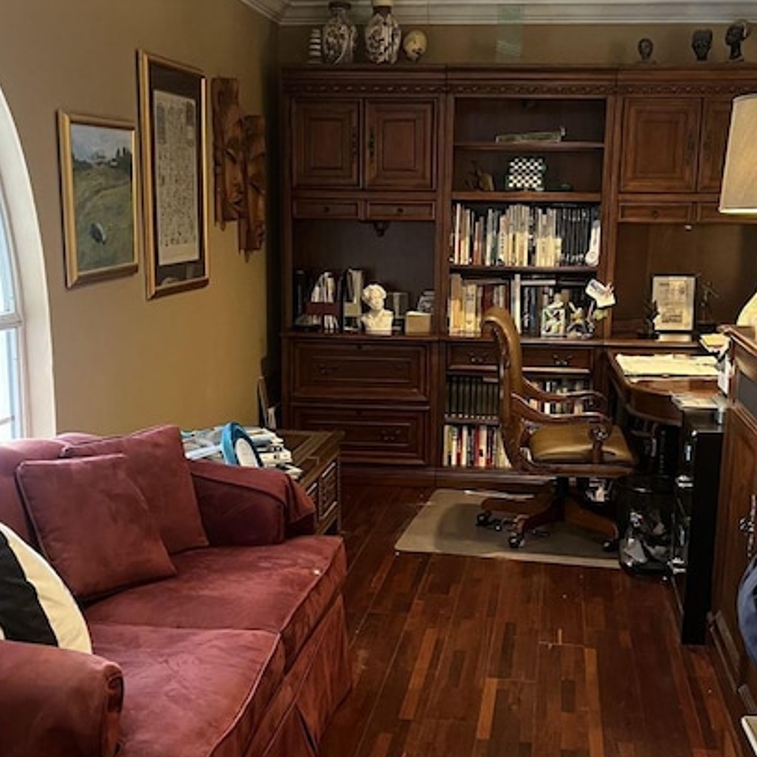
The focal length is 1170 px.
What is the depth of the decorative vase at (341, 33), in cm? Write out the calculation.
Opposite edges: (338, 0), (338, 65)
Real size: about 33.2 cm
Apparent size = 65 - 0 = 65 px
Distance from the camera = focal length * real size / apparent size = 1170 * 33.2 / 65 = 597.6 cm
